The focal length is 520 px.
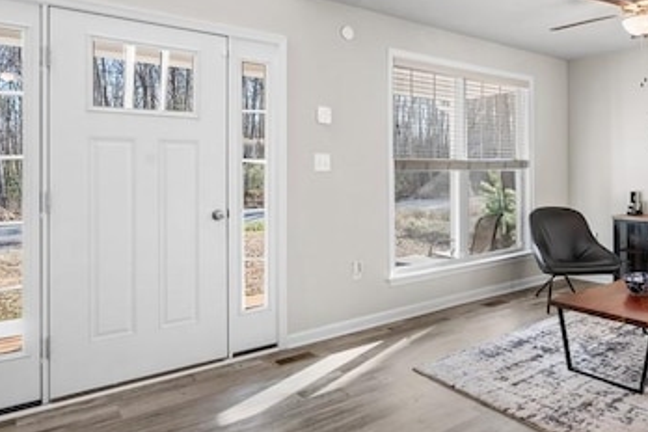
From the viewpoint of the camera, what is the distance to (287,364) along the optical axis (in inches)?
137

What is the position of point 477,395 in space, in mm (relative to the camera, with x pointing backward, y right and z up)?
(-2802, 850, -965)

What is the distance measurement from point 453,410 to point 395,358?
0.79 meters

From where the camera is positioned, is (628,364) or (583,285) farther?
(583,285)

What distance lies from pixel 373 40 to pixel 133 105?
184 cm

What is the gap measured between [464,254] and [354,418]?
96.8 inches

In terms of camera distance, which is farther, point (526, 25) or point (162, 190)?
point (526, 25)

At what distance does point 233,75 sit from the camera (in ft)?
11.2

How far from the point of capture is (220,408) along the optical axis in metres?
2.93

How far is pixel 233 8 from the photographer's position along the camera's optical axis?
3.39 meters

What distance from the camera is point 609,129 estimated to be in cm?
496

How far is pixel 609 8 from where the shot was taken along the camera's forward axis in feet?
11.6

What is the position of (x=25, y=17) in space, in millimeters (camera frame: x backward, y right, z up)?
(-2876, -1521, 1048)

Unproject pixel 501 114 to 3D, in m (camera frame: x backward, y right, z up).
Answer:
(-4.98, 1.83, 1.04)

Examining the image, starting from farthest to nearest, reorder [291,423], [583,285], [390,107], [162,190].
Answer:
[583,285] > [390,107] > [162,190] > [291,423]

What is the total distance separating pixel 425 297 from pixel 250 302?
157 centimetres

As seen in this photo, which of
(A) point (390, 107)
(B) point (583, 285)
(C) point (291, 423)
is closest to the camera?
(C) point (291, 423)

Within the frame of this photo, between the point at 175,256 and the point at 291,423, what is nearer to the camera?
the point at 291,423

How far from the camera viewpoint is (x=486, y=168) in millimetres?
4860

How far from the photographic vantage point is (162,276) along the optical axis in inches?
133

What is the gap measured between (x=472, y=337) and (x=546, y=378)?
0.81m

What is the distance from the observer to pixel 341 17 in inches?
150

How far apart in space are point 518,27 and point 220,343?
3449mm
